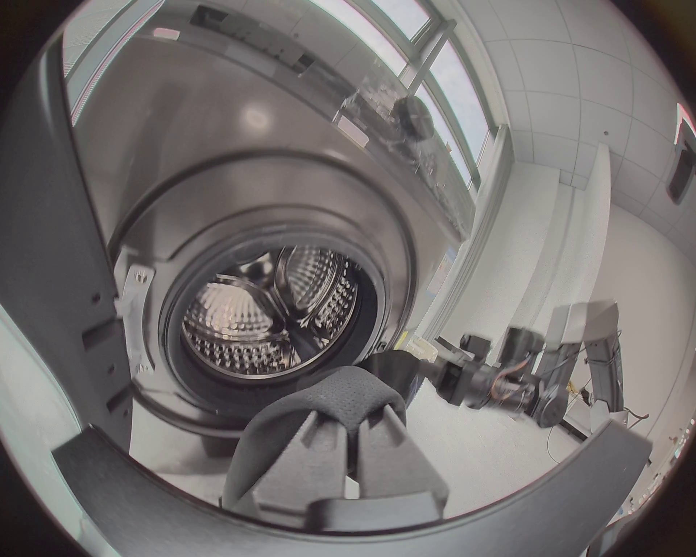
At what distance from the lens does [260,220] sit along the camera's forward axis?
15.3 cm

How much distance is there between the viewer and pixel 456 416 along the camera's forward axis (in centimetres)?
90.7

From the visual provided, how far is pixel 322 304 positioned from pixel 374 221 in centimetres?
43.3

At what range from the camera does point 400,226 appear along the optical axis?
0.250 m

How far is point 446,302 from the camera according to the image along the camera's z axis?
184.5 centimetres

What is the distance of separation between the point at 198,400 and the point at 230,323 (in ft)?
0.991

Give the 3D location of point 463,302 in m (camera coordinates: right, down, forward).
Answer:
(1.454, 0.303, 2.112)

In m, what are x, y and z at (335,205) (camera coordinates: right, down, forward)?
(-0.012, -0.077, 0.193)

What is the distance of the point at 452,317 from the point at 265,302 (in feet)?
7.674

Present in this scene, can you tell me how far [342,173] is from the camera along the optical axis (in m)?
0.176

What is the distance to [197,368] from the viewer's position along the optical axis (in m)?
0.215

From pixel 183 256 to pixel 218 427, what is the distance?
0.288m

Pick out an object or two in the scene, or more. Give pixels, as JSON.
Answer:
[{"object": "black garment", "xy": [348, 396]}]

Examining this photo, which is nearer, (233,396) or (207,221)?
(207,221)

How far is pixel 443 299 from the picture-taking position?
1.783 metres

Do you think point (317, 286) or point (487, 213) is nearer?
point (317, 286)

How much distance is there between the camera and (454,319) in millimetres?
2151

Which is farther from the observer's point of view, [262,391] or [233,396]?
[262,391]
